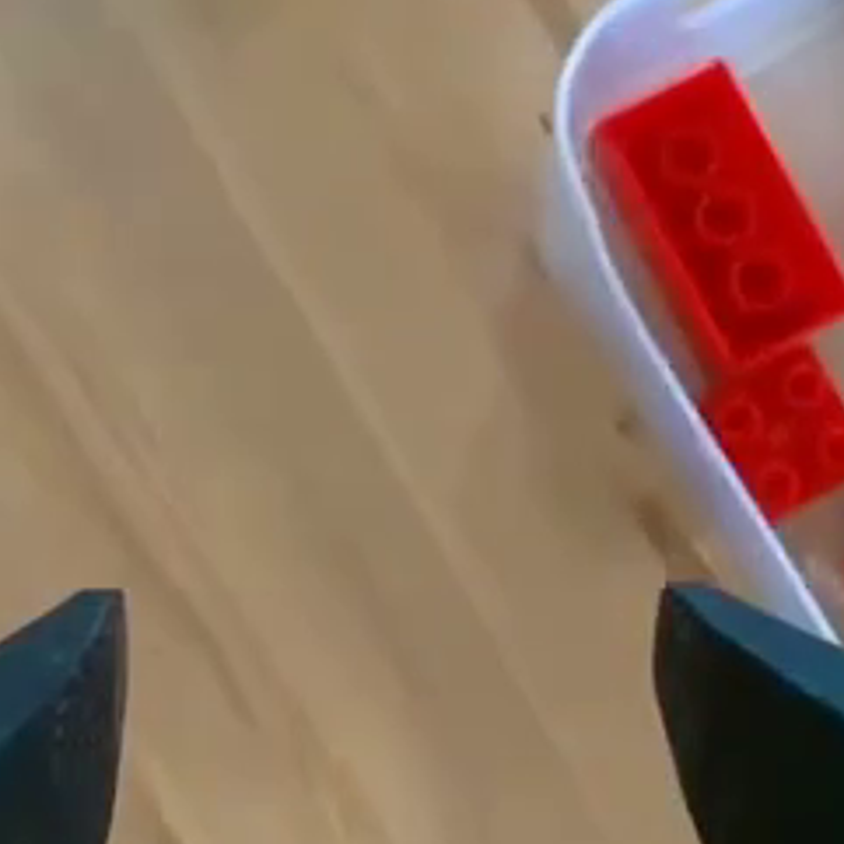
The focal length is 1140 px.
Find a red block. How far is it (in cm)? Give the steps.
Position in the image: (698, 176)
Endpoints: (648, 95), (787, 343)
Apparent size = sqrt((787 - 648)^2 + (343 - 95)^2) = 284 px
Real size: about 6.3 cm
Distance = focal length * real size / apparent size = 1140 * 6.3 / 284 = 25.3 cm
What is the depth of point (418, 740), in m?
0.271
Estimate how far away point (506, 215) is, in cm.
27.6
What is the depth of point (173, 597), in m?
0.274
